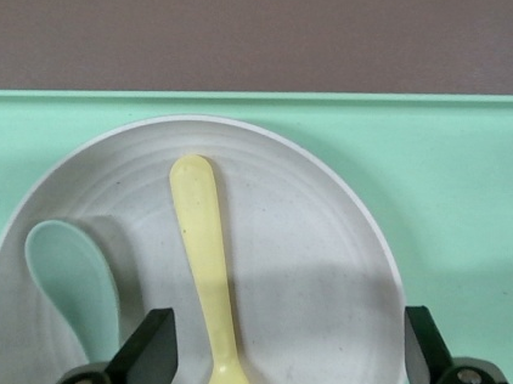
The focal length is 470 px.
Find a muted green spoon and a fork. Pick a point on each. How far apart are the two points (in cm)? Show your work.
Muted green spoon: at (73, 283), depth ≈ 22.9 cm
Fork: at (212, 283), depth ≈ 23.1 cm
Gap in the image plane ≈ 6.8 cm
Depth gap = 23.1 - 22.9 = 0.2 cm
Straight-line distance = √(gap in the image plane² + depth gap²) = √(6.8² + 0.2²) = 6.8 cm
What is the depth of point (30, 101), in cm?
24.2
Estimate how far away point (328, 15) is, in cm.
23.9
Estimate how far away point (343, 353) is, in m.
0.234
